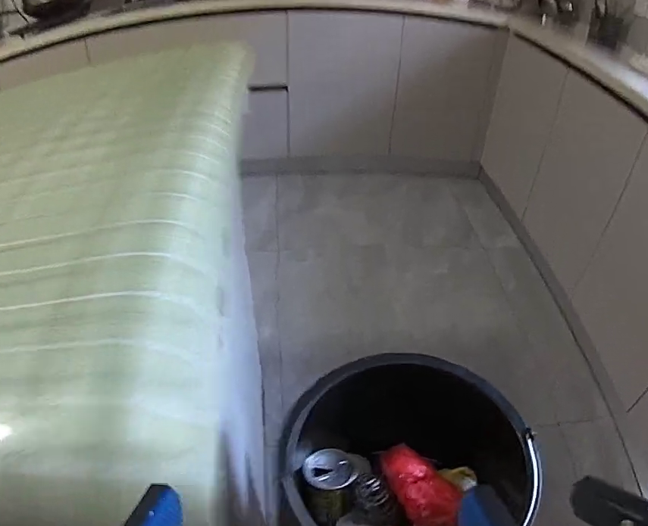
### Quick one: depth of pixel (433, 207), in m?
1.880 m or so.

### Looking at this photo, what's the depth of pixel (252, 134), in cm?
Approximately 189.5 cm.

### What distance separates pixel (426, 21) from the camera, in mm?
Depth: 1594 mm.

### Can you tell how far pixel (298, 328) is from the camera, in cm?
That's 135.0 cm.

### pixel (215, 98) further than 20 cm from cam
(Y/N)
Y

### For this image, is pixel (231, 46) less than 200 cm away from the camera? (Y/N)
Y

